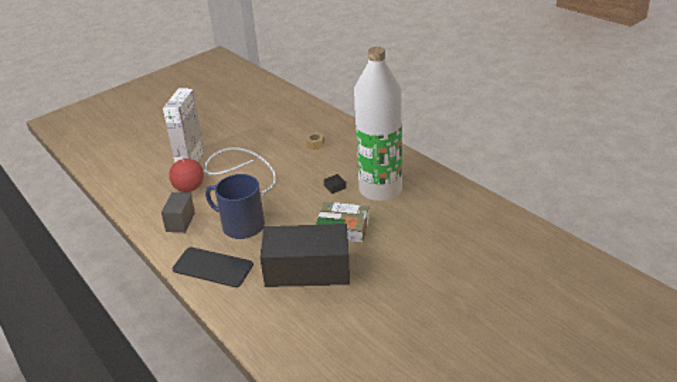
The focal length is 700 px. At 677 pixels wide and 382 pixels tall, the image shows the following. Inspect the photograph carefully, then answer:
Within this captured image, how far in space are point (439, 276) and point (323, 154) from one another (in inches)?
17.39

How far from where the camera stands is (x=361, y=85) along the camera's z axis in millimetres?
1290

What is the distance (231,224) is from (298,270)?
0.619 feet

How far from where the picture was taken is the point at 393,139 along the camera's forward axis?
134.0cm

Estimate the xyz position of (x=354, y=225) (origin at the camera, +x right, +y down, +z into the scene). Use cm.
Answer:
(2.8, 6.4, 131.4)

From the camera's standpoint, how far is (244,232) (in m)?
1.335

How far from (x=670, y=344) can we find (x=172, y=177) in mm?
930

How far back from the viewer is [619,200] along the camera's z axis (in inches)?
104.63

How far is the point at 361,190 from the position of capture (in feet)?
4.698

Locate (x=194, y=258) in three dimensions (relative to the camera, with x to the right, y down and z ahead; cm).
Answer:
(-26.9, 12.7, 129.2)

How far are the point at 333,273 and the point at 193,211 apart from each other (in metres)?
0.355

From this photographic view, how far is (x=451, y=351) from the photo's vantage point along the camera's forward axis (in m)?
1.113

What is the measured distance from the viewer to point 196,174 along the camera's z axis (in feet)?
4.720

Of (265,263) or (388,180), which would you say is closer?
(265,263)

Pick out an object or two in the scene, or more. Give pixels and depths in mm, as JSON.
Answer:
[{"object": "mug", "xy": [238, 212], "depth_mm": 1304}, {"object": "phone", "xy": [213, 266], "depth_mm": 1272}, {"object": "box", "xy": [305, 255], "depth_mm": 1194}, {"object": "block", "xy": [177, 212], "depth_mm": 1336}]

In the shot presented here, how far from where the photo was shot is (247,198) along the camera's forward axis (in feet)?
4.241
